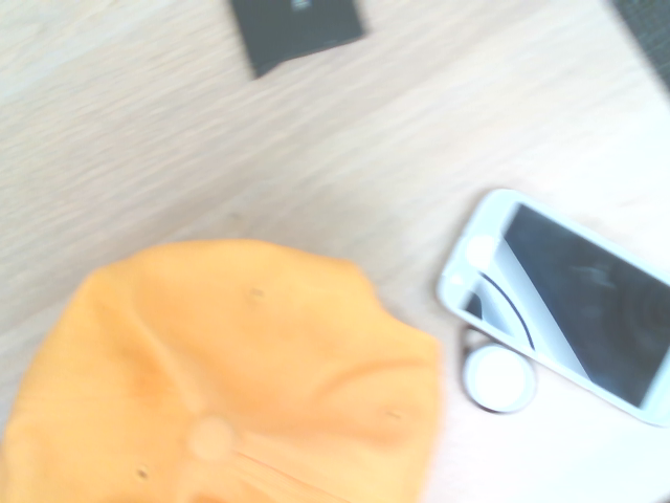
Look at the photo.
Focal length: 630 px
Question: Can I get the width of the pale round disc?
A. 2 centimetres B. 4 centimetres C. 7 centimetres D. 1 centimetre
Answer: B. 4 centimetres

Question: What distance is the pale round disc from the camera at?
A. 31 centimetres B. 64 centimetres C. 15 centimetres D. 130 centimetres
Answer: A. 31 centimetres

